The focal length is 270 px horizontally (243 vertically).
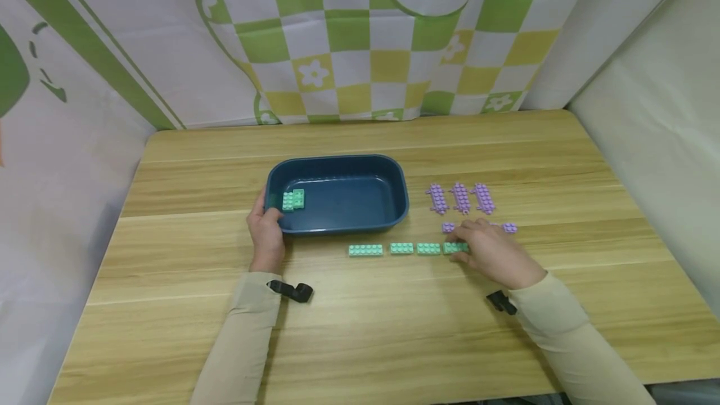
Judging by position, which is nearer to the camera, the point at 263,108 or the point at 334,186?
the point at 334,186

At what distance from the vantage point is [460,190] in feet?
1.743

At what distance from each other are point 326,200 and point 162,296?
328mm

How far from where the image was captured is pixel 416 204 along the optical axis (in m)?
0.538

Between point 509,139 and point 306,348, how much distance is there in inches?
24.65

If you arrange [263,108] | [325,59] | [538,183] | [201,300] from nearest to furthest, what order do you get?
1. [201,300]
2. [325,59]
3. [538,183]
4. [263,108]

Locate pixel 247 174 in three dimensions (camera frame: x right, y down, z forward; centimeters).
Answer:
(-22.7, -6.4, 56.8)

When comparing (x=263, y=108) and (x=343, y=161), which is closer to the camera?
(x=343, y=161)

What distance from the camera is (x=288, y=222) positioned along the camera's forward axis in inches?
20.32

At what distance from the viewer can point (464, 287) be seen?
1.490 ft

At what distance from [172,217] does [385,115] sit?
0.497 metres

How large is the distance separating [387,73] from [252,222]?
398 millimetres

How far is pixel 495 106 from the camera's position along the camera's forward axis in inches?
25.13

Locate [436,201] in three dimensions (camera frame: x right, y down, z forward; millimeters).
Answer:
(156, -2, 520)

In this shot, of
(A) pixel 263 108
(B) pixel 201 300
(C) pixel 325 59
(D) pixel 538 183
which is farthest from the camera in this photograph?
(A) pixel 263 108

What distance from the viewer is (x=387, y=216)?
517mm

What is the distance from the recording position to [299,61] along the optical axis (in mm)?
494

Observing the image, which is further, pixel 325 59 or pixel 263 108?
pixel 263 108

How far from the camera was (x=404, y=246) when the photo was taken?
1.559 feet

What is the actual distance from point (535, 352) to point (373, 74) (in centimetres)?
59.3

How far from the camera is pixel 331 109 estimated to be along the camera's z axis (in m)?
0.588

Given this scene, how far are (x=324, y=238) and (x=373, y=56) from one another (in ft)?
1.263

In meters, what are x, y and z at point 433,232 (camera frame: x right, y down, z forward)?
(0.145, 0.061, 0.502)
